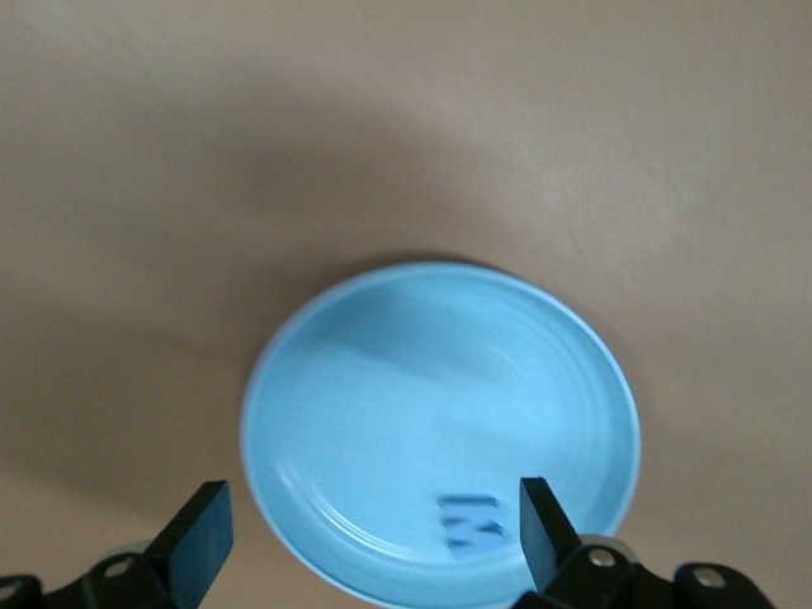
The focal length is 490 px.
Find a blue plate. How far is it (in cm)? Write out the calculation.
Position in the image: (419, 368)
Endpoints: (283, 542), (589, 328)
Span in pixels = sqrt((589 - 283)^2 + (542 - 328)^2) = 373 px
Physical span ≈ 19.4 cm
Distance = focal length * physical span / span in pixels = 490 * 19.4 / 373 = 25.5 cm
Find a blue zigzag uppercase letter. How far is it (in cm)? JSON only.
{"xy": [467, 522], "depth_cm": 27.1}
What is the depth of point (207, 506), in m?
0.131
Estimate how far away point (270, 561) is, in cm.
29.6
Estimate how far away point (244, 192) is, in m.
0.240
